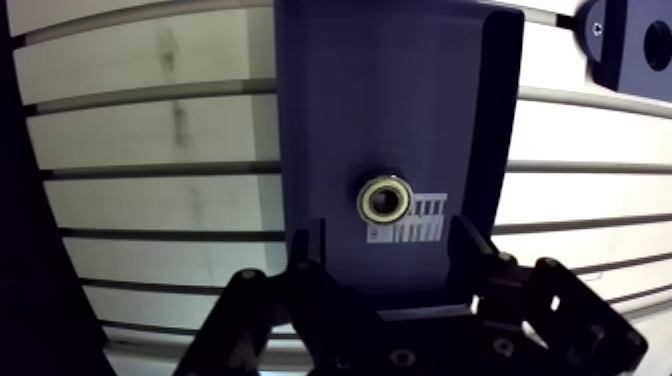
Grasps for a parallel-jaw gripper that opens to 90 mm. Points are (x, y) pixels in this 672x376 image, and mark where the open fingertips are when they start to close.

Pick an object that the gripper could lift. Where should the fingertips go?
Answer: [[377, 236], [389, 154]]

